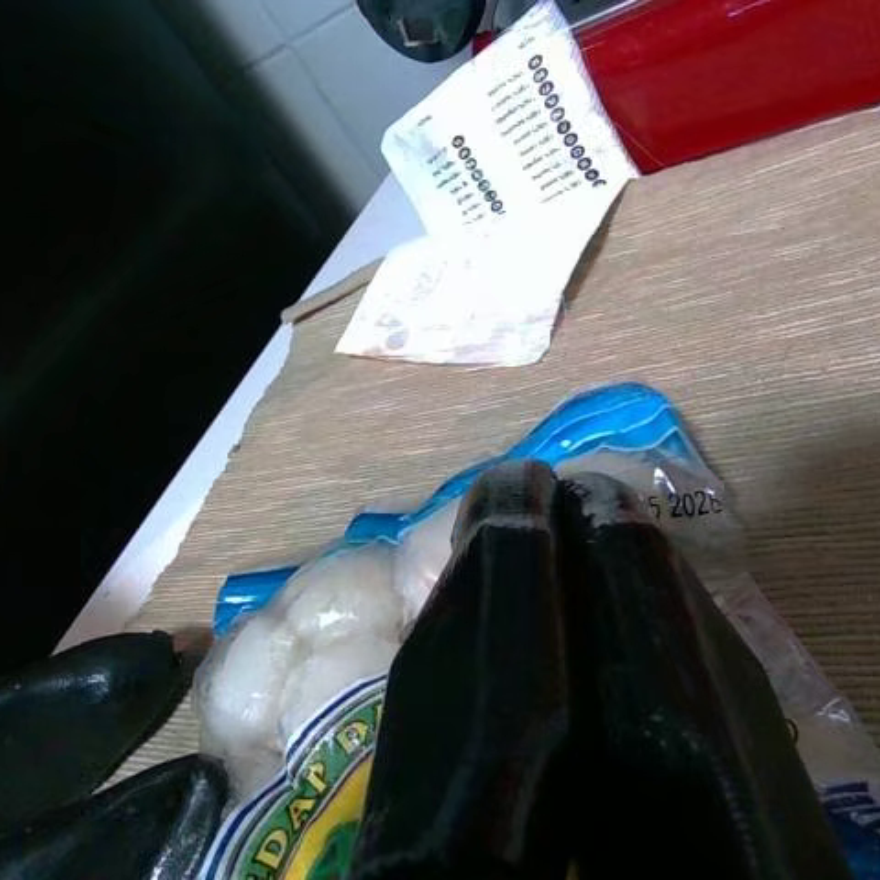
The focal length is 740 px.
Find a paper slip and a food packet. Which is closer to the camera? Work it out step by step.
Paper slip: pixel (510, 164), depth ≈ 21.3 cm
Food packet: pixel (290, 686), depth ≈ 11.7 cm
Depths: 11.7 < 21.3
Closer: food packet
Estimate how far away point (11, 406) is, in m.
0.333
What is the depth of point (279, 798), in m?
0.109
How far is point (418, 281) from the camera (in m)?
0.222
